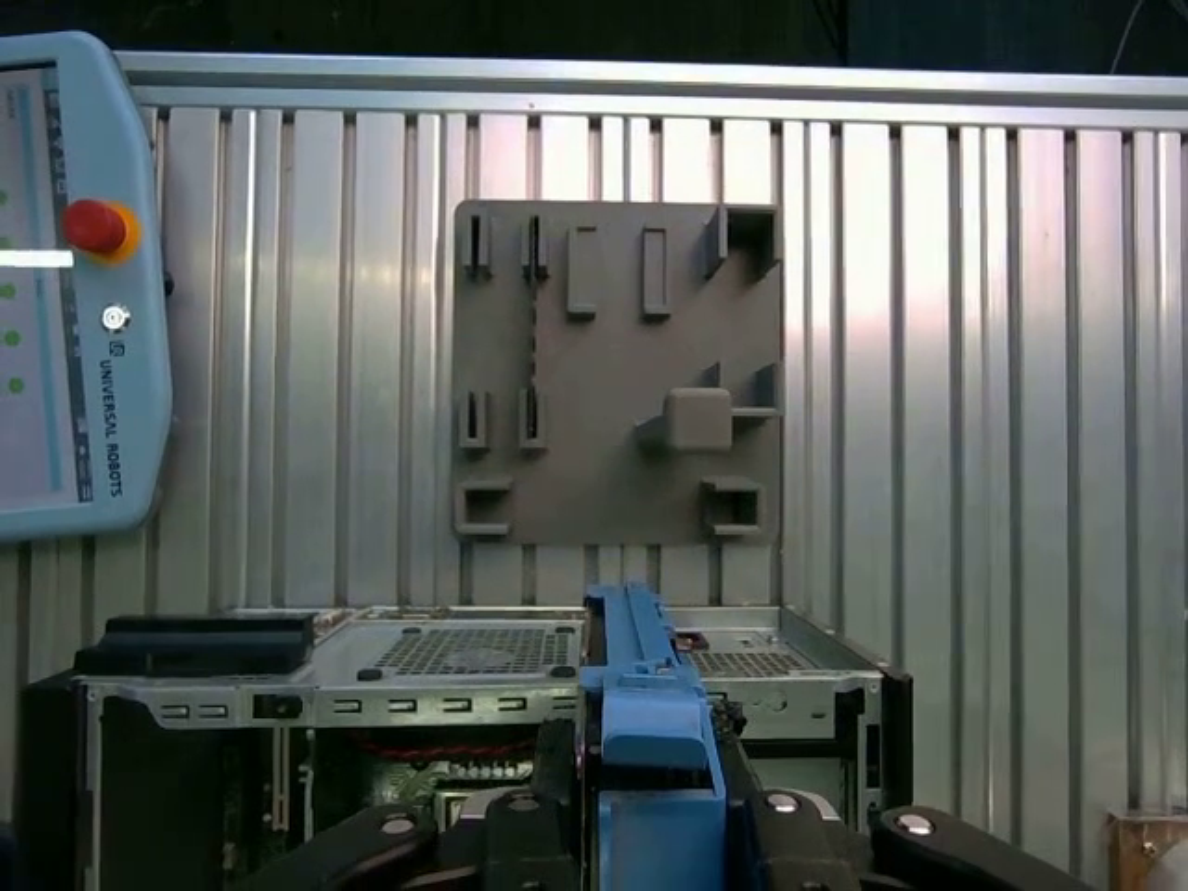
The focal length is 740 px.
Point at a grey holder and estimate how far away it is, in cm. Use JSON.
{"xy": [620, 400], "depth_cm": 46.3}
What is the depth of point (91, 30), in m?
1.260
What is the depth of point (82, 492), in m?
0.425
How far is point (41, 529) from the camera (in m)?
0.423
